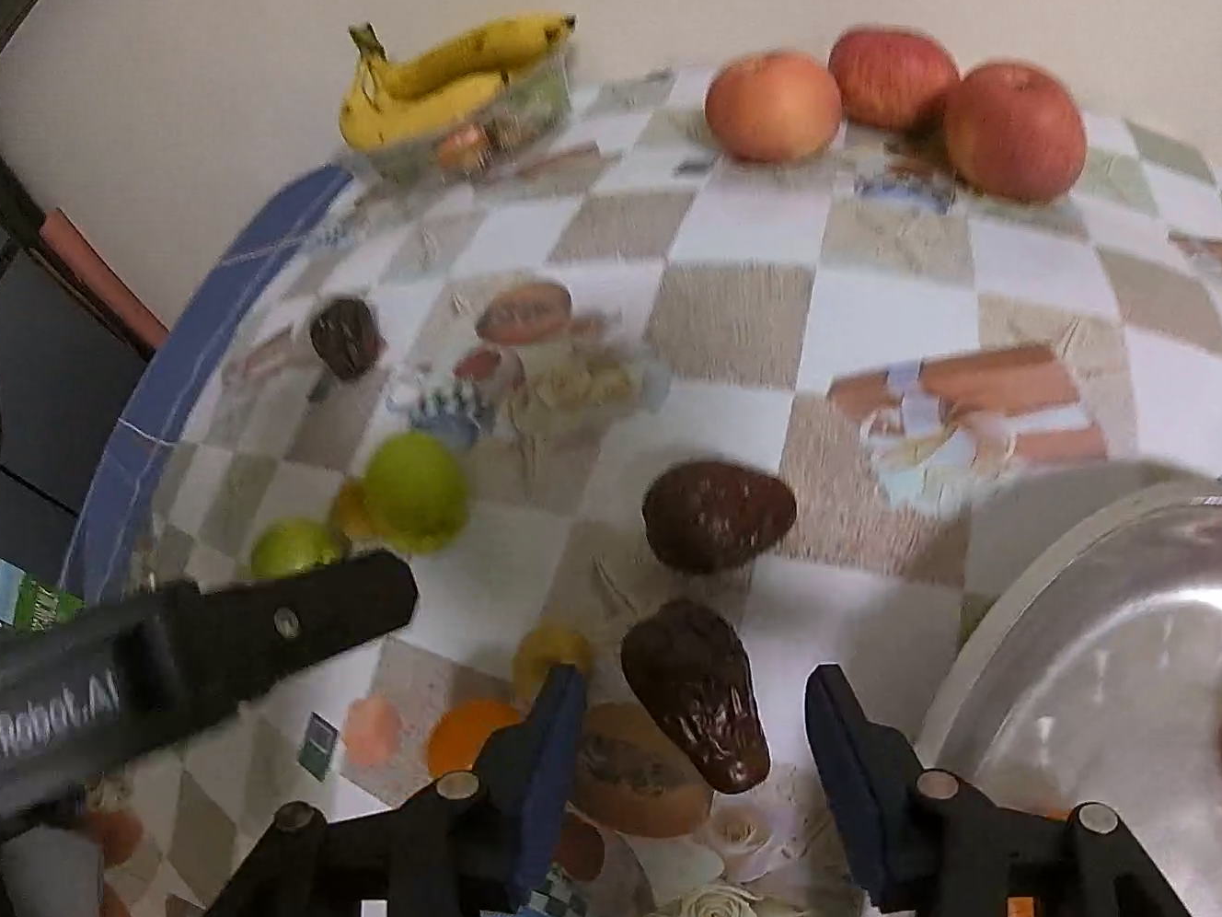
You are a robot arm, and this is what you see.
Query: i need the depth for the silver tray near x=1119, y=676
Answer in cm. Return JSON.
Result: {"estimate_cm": 13.7}
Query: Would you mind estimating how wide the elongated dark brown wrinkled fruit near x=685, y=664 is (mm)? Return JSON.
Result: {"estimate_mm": 29}
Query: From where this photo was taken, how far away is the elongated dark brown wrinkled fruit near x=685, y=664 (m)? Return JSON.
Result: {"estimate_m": 0.144}
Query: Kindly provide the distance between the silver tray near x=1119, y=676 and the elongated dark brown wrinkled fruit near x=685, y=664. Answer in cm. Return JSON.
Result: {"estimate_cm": 13.8}
